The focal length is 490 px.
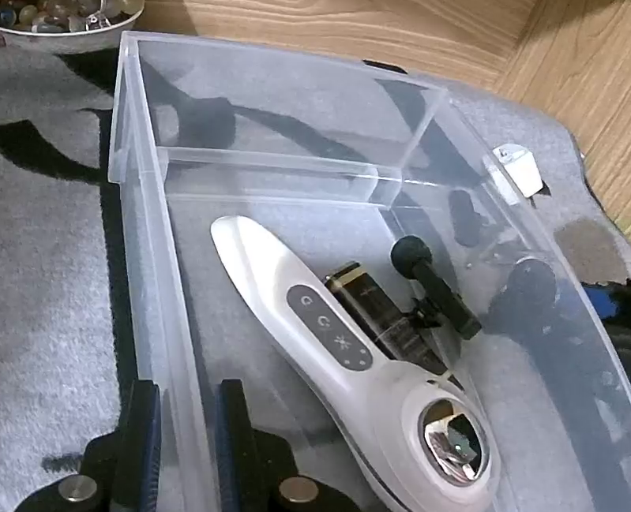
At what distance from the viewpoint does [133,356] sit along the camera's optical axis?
0.16m

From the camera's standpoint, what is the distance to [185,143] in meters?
0.21

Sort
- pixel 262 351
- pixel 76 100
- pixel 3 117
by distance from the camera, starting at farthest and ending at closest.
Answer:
pixel 76 100 > pixel 3 117 > pixel 262 351

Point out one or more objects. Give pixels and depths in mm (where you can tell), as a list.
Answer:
- clear plastic bin (146, 252)
- dark cylinder (378, 308): 204 mm
- small black microphone (434, 285): 224 mm

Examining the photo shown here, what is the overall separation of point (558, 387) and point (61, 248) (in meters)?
0.21

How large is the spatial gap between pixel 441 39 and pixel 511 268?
0.34 m

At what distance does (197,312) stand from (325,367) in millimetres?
56

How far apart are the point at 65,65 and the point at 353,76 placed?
0.515 ft

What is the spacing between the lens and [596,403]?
0.523 ft

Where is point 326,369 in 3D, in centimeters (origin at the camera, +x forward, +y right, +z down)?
(16.4, 0.5, 3.9)

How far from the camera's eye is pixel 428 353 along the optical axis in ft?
0.66

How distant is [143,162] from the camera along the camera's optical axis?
0.12 meters

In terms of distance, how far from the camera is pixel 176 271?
0.10m

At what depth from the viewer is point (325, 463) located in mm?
165

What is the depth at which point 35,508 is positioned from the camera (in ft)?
0.20

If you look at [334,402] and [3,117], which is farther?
[3,117]

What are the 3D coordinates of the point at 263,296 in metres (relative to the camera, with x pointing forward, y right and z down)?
(0.176, -0.019, 0.015)

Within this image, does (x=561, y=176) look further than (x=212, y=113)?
Yes
